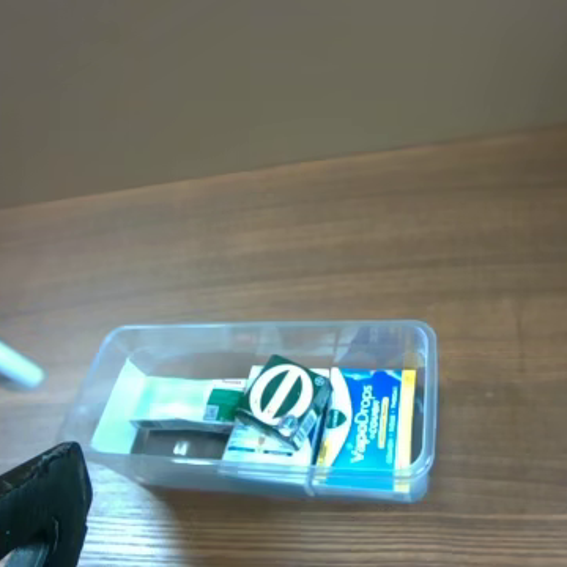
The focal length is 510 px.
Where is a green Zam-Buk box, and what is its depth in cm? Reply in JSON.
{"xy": [282, 403], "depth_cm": 43.3}
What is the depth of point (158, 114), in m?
0.72
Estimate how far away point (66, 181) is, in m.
0.82
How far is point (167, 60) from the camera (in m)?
0.65
